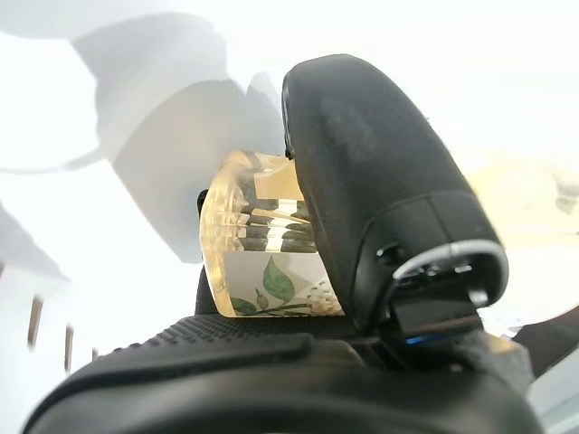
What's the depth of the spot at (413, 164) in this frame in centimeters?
Approximately 5.2 centimetres.

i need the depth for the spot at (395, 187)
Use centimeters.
Approximately 5.0 centimetres.

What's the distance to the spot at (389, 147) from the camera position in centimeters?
Approximately 5.4 centimetres.

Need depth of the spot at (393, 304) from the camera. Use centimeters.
Approximately 5.0 centimetres.

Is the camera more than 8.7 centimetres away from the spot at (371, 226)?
No.

